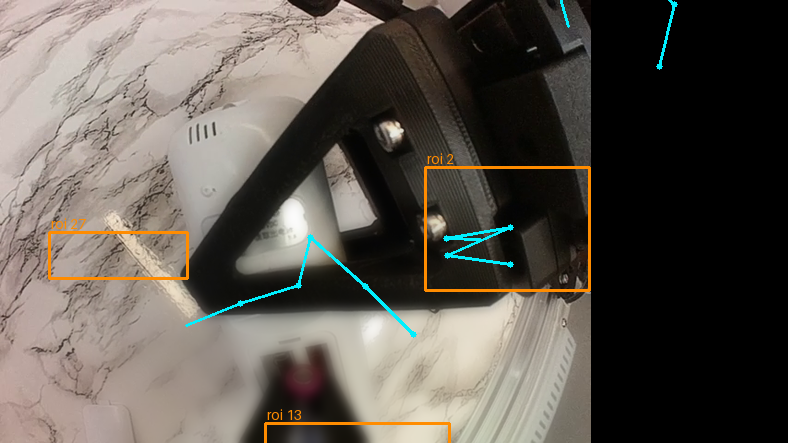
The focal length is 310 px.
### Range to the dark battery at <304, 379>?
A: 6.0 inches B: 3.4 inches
B

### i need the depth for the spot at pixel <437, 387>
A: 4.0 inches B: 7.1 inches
B

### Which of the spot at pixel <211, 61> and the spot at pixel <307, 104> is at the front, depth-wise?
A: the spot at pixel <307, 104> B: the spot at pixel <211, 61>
A

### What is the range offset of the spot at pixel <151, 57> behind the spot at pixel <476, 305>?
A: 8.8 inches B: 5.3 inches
B

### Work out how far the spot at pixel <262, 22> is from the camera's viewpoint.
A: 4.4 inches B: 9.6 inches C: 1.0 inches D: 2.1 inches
B

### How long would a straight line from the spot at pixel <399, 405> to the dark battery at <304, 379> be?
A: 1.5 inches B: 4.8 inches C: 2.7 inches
B

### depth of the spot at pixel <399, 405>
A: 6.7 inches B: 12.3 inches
A

